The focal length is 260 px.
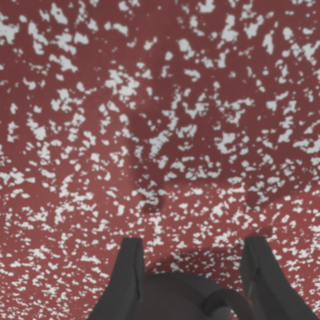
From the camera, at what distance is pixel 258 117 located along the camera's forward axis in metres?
0.111

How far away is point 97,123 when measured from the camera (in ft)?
0.375

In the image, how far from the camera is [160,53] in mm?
98

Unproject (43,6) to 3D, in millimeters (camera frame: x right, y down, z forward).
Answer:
(-40, -53, 90)

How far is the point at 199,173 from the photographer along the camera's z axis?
128mm

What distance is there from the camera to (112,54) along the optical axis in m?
0.098

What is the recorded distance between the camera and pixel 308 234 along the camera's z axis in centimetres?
15.2

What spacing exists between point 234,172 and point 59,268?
0.129 metres

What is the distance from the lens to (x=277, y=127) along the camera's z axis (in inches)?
4.47

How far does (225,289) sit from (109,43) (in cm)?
13.9

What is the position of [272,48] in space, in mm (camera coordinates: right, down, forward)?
(43, -42, 96)

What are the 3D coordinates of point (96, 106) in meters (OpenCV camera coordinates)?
(-0.027, -0.023, 0.110)

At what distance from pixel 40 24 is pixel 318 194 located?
15.0 cm

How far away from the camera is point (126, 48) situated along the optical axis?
0.097 metres

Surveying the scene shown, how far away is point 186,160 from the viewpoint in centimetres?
12.4

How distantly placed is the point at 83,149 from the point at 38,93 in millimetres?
30

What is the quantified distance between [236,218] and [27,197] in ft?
0.373
